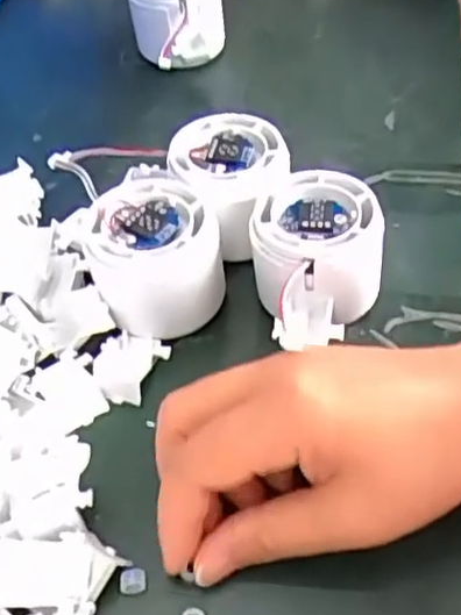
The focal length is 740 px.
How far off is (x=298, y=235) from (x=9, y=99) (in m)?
0.26

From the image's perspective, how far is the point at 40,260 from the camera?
35.8 centimetres

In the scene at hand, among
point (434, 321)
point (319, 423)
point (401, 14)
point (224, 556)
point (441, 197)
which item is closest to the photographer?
point (319, 423)

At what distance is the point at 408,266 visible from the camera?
36.6cm

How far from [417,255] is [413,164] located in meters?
0.07

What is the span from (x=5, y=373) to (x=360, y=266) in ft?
0.52

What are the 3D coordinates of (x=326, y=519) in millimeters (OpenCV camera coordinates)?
(33, 72, 244)

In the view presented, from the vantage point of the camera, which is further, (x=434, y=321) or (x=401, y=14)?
(x=401, y=14)

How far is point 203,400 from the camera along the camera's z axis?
26.4 centimetres

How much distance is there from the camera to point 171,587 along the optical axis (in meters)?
0.27

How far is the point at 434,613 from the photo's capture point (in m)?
0.25

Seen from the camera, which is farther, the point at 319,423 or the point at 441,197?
the point at 441,197

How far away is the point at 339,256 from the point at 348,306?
0.095 ft

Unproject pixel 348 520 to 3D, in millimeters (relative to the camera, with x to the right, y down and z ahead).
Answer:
(40, 72, 243)

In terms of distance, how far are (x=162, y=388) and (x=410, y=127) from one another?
8.97 inches

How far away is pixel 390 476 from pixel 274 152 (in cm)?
17.5

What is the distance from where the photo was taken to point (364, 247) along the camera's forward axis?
0.31 meters

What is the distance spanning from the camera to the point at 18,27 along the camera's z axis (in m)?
0.56

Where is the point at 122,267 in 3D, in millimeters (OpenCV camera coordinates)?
(-44, -16, 316)

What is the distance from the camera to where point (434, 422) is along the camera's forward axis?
0.778ft

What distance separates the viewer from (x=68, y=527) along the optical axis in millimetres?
267

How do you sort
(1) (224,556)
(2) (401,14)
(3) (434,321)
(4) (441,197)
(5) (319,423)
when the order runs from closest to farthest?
(5) (319,423), (1) (224,556), (3) (434,321), (4) (441,197), (2) (401,14)

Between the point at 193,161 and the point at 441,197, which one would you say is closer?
the point at 193,161
